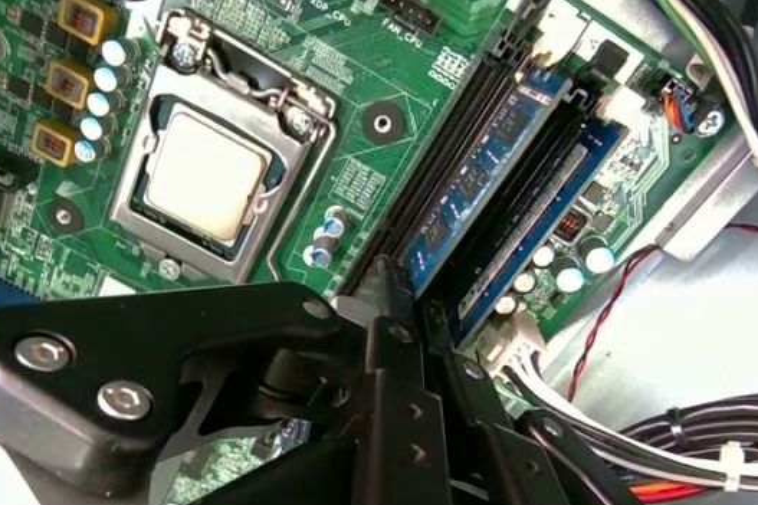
**Any idea how wide the CPU socket @ <233, 134> is? Report lengths in cm. Answer in JSON.**
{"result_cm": 5.0}

**Give an estimate of the distance between the CPU socket @ <233, 134> and the motherboard @ <94, 147>. Report lengths in cm. Answer in JSON.**
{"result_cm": 4.2}

**How far off is the CPU socket @ <233, 134> from whoever took this picture? Report lengths in cm. Answer in JSON.**
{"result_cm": 15.9}

